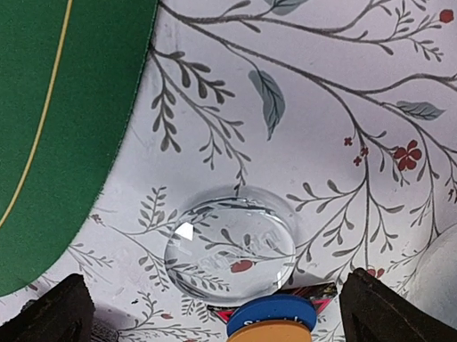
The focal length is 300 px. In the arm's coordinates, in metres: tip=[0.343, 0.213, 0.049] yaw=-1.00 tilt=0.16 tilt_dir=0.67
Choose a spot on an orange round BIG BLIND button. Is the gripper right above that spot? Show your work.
Orange round BIG BLIND button: pixel (273, 335)
Spot straight below the gripper: (217, 228)
Offset right in the image ~ 0.028 m
Offset up in the image ~ -0.060 m
Image right, in the arm's axes = (cos(yaw), sin(yaw)) = (cos(-1.00), sin(-1.00)) = (0.540, -0.841)
Image up, in the arm's axes = (-sin(yaw), cos(yaw)) = (0.841, 0.540)
Move = offset right * image right + offset up * image up = 0.028 * (0.540, -0.841) + (-0.060) * (0.841, 0.540) = (-0.035, -0.056) m
New position = tip + move = (0.343, 0.213) + (-0.035, -0.056) = (0.308, 0.157) m
Distance to move = sqrt((-0.035)**2 + (-0.056)**2) = 0.066 m
Lined up (within 0.02 m)? 0.066 >= 0.02, so no
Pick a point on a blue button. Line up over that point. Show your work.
Blue button: pixel (277, 307)
Spot straight below the gripper: (217, 228)
Offset right in the image ~ 0.029 m
Offset up in the image ~ -0.040 m
Image right, in the arm's axes = (cos(yaw), sin(yaw)) = (cos(-1.00), sin(-1.00)) = (0.540, -0.841)
Image up, in the arm's axes = (-sin(yaw), cos(yaw)) = (0.841, 0.540)
Move = offset right * image right + offset up * image up = 0.029 * (0.540, -0.841) + (-0.040) * (0.841, 0.540) = (-0.018, -0.046) m
New position = tip + move = (0.343, 0.213) + (-0.018, -0.046) = (0.325, 0.167) m
Distance to move = sqrt((-0.018)**2 + (-0.046)**2) = 0.049 m
Lined up before moving (within 0.02 m)? 0.049 >= 0.02, so no
